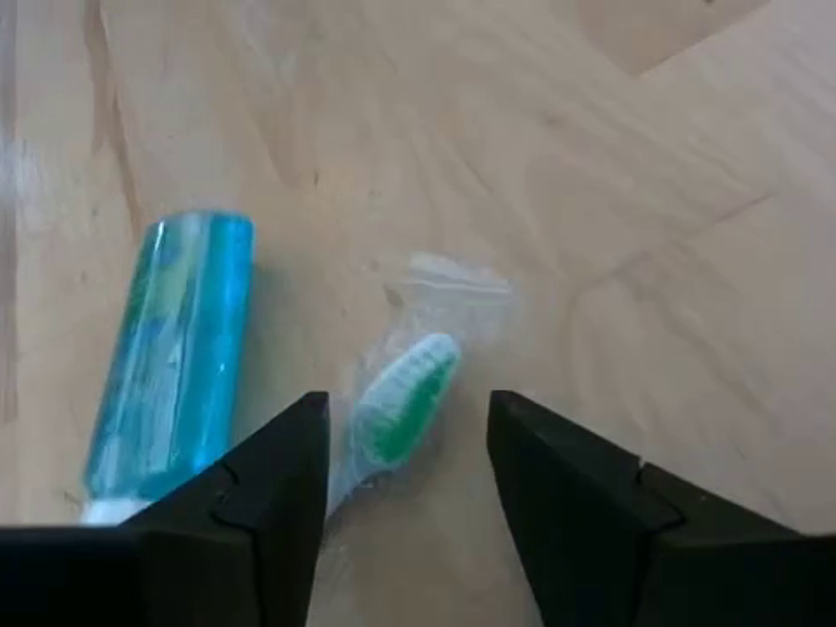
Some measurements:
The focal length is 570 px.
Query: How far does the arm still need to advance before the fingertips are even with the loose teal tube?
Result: Approximately 1.2 cm.
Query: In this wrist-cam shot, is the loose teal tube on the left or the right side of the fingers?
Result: Left.
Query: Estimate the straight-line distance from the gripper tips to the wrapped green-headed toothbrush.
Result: Approximately 0.3 cm.
